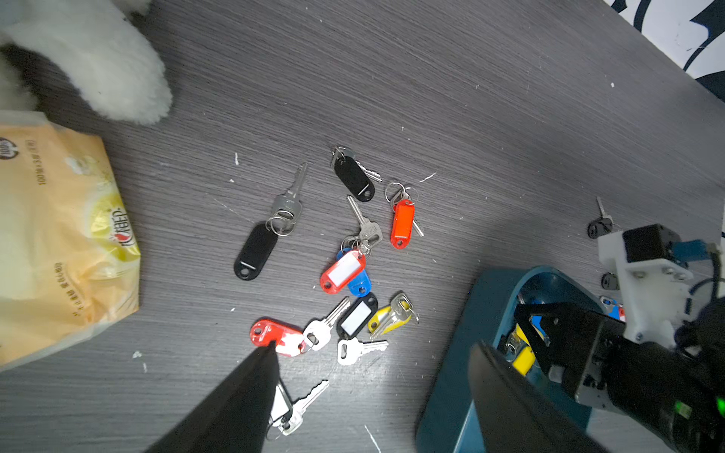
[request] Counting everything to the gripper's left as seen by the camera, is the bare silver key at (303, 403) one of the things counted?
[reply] Yes
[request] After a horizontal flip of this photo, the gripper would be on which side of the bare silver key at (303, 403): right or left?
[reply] Left
